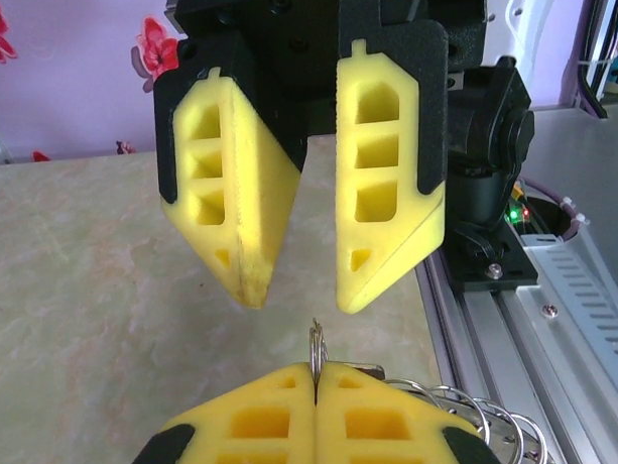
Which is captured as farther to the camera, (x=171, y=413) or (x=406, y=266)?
(x=171, y=413)

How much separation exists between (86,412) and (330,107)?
26.9 cm

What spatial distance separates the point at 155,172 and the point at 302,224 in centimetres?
29.1

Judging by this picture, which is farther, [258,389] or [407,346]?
[407,346]

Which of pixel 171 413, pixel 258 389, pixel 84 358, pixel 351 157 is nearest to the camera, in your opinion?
pixel 258 389

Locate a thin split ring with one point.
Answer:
(316, 349)

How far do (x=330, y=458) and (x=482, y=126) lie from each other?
29.3 cm

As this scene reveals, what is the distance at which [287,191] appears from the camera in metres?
0.144

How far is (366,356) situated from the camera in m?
0.285

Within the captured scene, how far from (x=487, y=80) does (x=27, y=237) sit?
530mm

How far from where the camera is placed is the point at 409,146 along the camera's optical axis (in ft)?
0.305

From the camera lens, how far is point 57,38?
2.083 ft

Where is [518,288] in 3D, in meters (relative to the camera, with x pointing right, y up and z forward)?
(0.172, -0.047, 0.321)

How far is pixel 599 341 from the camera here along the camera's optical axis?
273 millimetres

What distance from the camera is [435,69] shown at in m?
0.091

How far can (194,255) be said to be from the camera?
1.356 ft

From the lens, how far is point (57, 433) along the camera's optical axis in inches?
10.37

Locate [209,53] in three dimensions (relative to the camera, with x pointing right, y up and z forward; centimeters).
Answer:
(-2.9, 5.2, 11.6)
